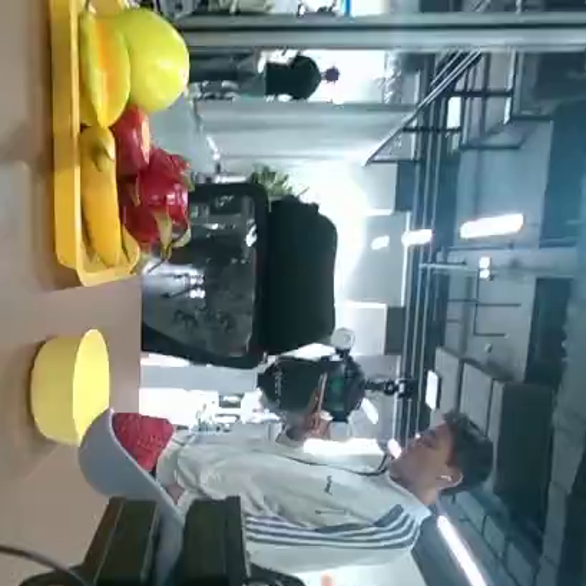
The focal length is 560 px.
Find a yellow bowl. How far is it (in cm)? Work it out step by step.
Position in the image: (70, 373)
Edges: (70, 337), (70, 443)
Size in the image = 443 - 337 = 106 px
Real size ≈ 9.8 cm
Depth = focal length * real size / size in the image = 560 * 9.8 / 106 = 51.8 cm
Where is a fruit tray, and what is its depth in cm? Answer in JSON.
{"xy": [73, 254], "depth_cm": 54.3}
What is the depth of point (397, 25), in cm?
79.5
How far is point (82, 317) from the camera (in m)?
0.65
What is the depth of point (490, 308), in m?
6.31
